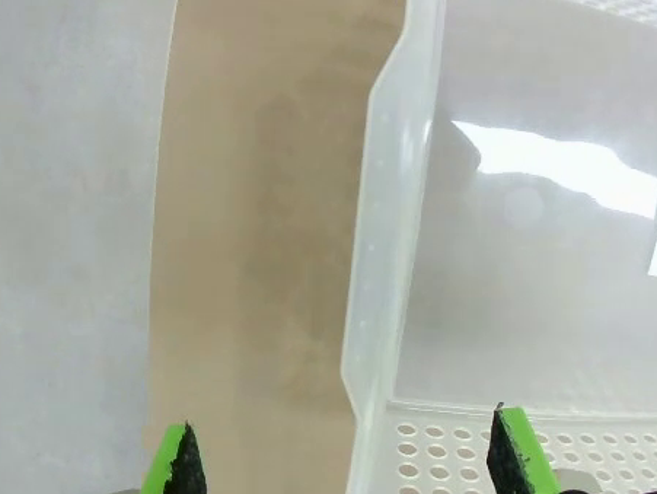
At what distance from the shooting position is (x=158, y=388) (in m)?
0.21

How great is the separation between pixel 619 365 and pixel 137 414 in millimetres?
1074

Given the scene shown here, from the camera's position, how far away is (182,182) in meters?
0.19

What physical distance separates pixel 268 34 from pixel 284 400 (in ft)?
0.48

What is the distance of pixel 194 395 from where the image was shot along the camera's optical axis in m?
0.22

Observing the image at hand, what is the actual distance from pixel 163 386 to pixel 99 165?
33.90 inches

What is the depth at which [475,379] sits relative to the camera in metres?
0.21

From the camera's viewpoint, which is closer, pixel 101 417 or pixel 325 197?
pixel 325 197

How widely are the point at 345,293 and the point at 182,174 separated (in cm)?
7.8

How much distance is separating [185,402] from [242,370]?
31 millimetres

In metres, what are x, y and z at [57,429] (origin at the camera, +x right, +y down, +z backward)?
(-0.649, 0.430, -1.096)

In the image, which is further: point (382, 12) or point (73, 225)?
point (73, 225)

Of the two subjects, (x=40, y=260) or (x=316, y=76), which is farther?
(x=40, y=260)

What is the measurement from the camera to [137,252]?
3.285 feet

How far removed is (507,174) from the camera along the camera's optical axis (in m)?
0.20

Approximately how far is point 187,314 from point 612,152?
0.610ft

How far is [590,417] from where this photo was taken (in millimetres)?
219

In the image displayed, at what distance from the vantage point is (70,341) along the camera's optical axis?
1.04m

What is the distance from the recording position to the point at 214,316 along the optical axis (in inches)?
8.15

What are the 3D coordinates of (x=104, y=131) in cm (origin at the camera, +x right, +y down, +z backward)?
(-43.1, -22.6, -94.3)

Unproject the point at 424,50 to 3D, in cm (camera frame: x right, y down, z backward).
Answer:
(3.5, -7.1, -17.9)
